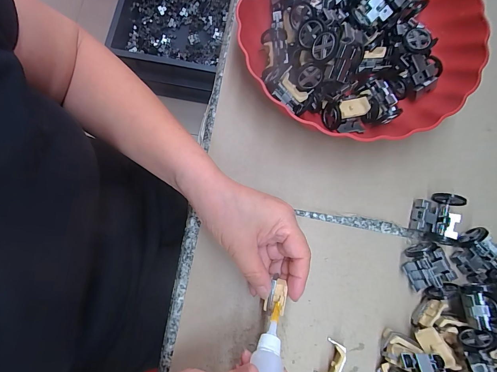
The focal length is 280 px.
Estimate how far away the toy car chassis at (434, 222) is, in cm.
28.3
